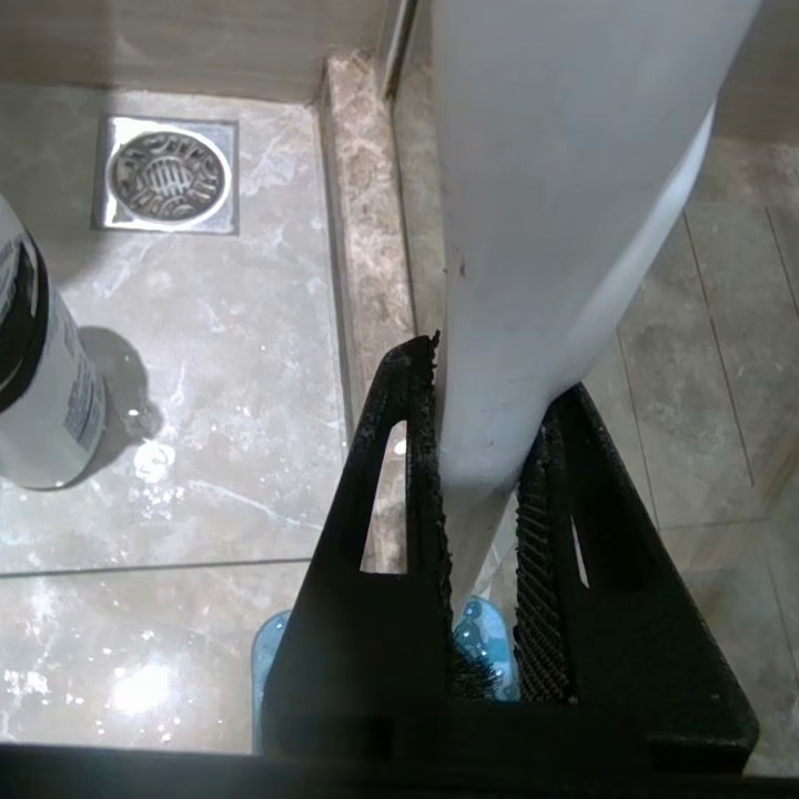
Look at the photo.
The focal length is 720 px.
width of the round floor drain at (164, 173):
8.2 cm
